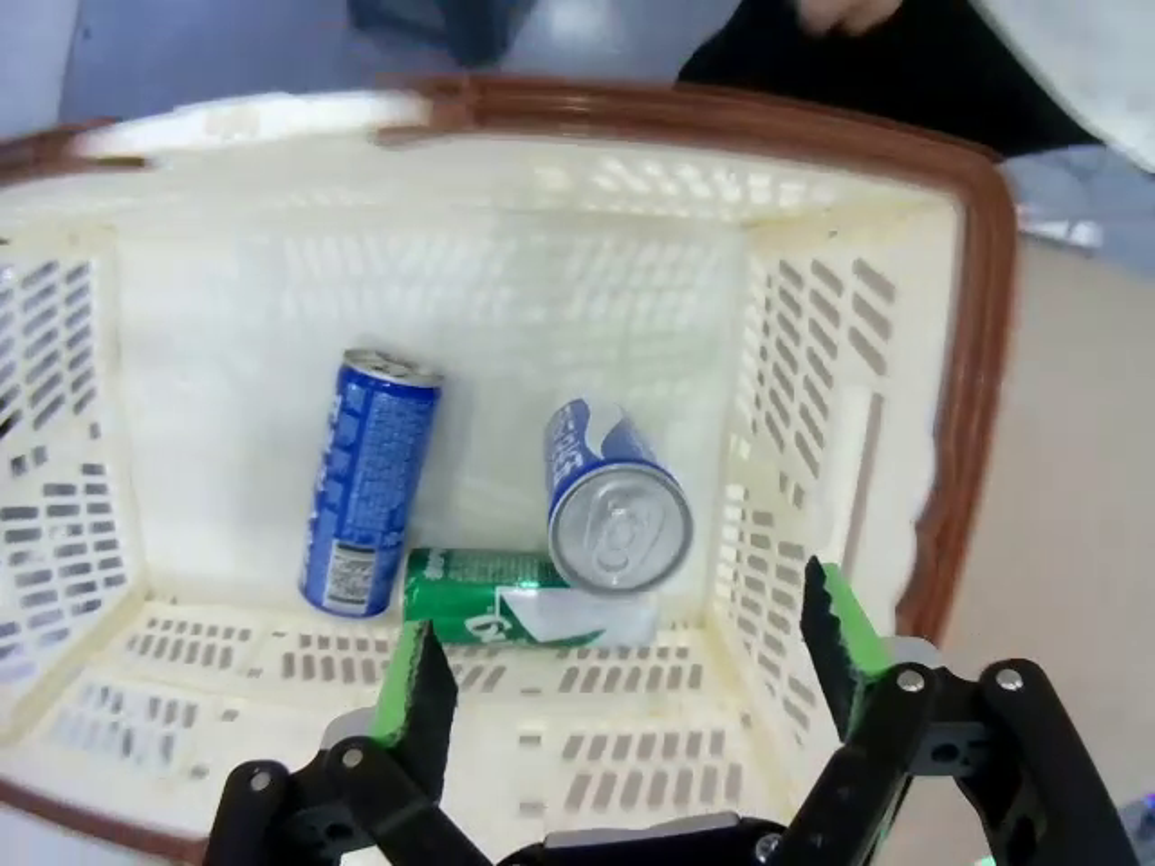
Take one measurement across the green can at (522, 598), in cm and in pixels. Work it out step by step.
Real size: about 13.0 cm
Edge pixels: (405, 594), (656, 604)
Apparent size = sqrt((656 - 405)^2 + (604 - 594)^2) = 251 px
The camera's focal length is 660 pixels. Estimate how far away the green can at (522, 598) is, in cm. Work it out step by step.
Depth = focal length * real size / apparent size = 660 * 13.0 / 251 = 34.2 cm
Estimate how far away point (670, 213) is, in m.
0.314
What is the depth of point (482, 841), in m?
0.220
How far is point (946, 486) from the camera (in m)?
0.157
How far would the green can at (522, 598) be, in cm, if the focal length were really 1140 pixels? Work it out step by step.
Depth = focal length * real size / apparent size = 1140 * 13.0 / 251 = 59.0 cm
